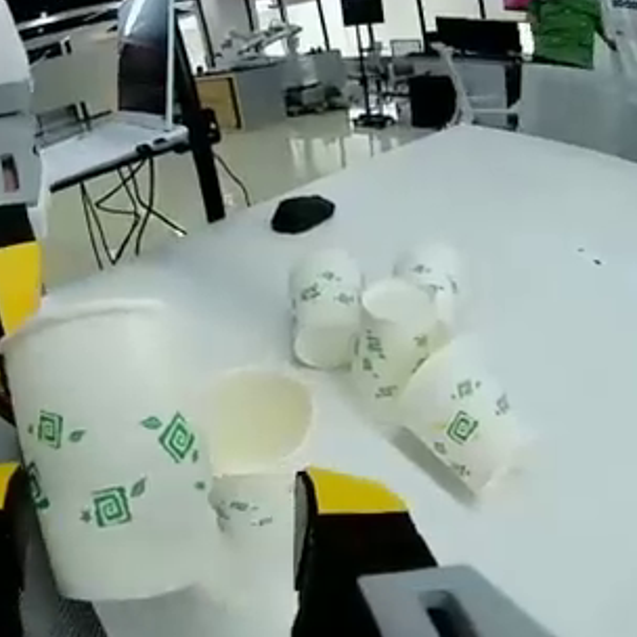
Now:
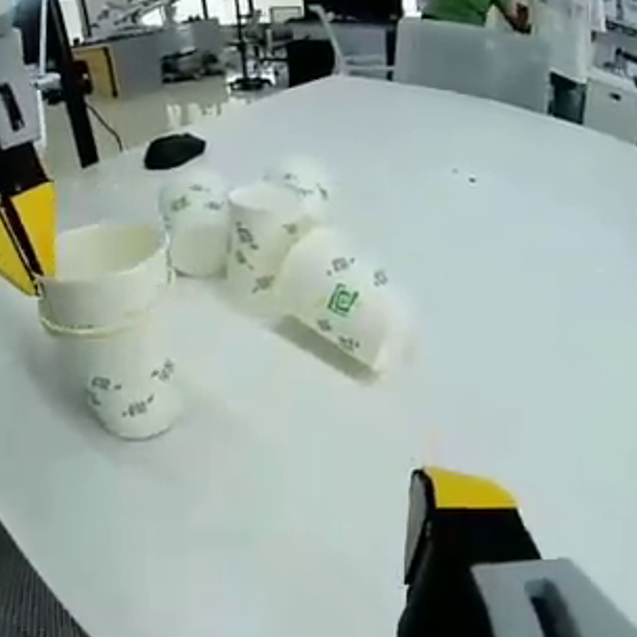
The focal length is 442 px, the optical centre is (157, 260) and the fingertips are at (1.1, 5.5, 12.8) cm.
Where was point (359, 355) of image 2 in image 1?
[469, 483]
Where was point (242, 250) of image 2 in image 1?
[369, 357]
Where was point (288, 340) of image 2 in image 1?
[404, 454]
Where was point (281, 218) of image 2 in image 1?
[413, 330]
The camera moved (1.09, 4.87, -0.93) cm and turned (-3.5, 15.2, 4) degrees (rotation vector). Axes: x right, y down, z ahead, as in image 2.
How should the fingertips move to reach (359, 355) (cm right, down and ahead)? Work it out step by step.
Match in image 1: (469, 483)
Lens distortion: too large to triangulate
Depth ≈ 25.1 cm
Right of the camera ≈ 12.6 cm
Down from the camera ≈ 5.9 cm
Offset = (right, down, depth) − fingertips = (12.6, 5.9, 25.1) − (1.1, 5.5, 12.8) = (11.5, 0.4, 12.3) cm
Would the fingertips close on that exact spot? no
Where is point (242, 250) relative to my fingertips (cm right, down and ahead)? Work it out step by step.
Match in image 1: (369, 357)
Lens distortion: too large to triangulate
Depth ≈ 32.0 cm
Right of the camera = (x − centre x) × depth ÷ focal length = (242 − 157) × 32.0 ÷ 442 = 6.2 cm
Down from the camera = (y − centre y) × depth ÷ focal length = (250 − 260) × 32.0 ÷ 442 = -0.7 cm
Offset = (right, down, depth) − fingertips = (6.2, -0.7, 32.0) − (1.1, 5.5, 12.8) = (5.1, -6.2, 19.2) cm
Would the fingertips close on that exact spot? no
